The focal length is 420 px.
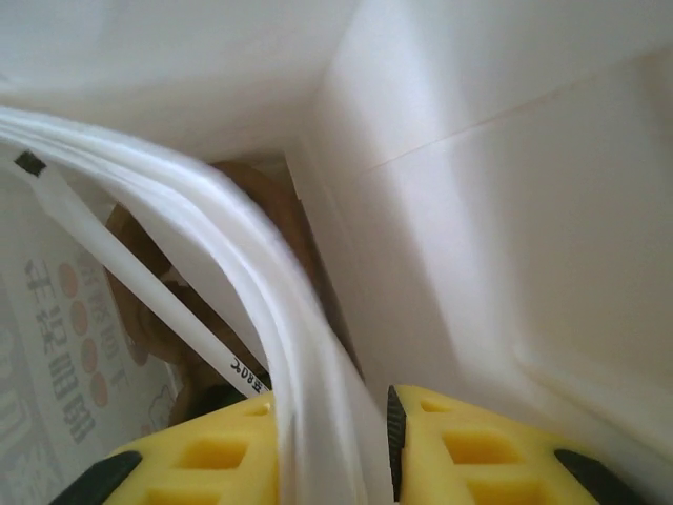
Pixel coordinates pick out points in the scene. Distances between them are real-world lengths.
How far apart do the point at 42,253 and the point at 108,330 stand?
0.171ft

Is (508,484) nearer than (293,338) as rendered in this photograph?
Yes

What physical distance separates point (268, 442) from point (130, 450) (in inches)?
0.84

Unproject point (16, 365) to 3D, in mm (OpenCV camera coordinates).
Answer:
(-106, 36, 136)

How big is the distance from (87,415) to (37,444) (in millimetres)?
30

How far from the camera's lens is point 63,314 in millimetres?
167

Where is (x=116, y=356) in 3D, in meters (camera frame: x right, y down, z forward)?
(-0.106, 0.048, 0.200)

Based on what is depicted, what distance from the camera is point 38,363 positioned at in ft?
0.482

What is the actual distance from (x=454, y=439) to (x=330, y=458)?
0.072ft

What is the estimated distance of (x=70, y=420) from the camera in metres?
0.156

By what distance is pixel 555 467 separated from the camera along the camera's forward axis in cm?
5.8

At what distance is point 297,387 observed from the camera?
7.7 cm

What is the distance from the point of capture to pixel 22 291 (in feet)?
0.482

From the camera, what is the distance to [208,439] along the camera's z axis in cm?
7.0

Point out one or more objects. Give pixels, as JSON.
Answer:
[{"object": "bag", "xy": [239, 237]}]

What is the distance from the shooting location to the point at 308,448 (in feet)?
0.236

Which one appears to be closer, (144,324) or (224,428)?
(224,428)

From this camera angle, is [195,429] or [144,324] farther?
[144,324]
